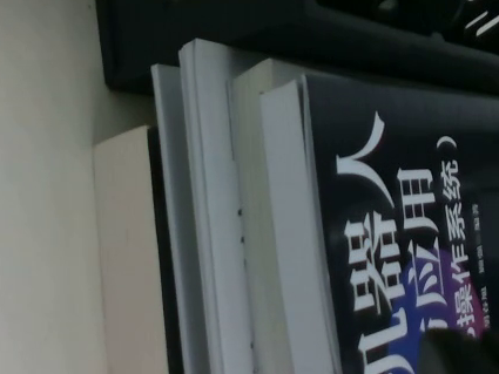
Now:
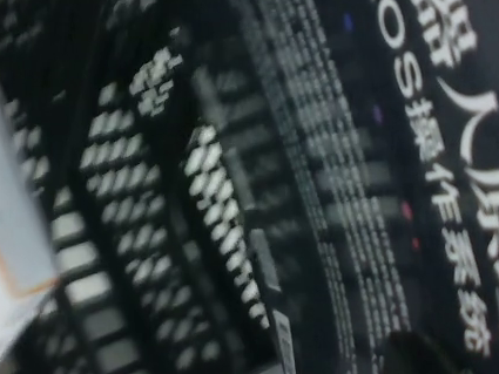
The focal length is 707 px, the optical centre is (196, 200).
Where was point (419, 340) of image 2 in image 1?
on the gripper
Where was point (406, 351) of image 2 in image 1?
on the gripper
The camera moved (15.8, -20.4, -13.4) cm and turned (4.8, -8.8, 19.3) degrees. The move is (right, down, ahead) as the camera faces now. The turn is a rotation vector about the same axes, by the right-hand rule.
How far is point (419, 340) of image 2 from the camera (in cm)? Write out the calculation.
In image 1: it moves with the camera, so can't triangulate
Estimated depth ≈ 10.5 cm
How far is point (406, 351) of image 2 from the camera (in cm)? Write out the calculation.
In image 1: it moves with the camera, so can't triangulate
Estimated depth ≈ 10.2 cm
